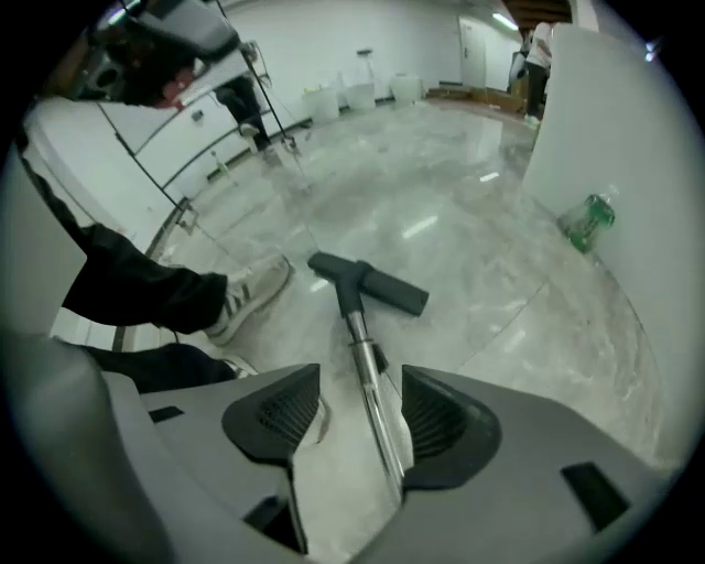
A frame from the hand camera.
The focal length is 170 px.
Prompt: How far does the camera sit from the metal wand at (367, 362)?
Response: about 22.7 cm

Prompt: How far does the camera sit from the black floor nozzle at (369, 283)?
Response: about 30.3 cm

Prompt: What distance is the marble floor at (464, 209) from the camera at?
Response: about 40.6 cm

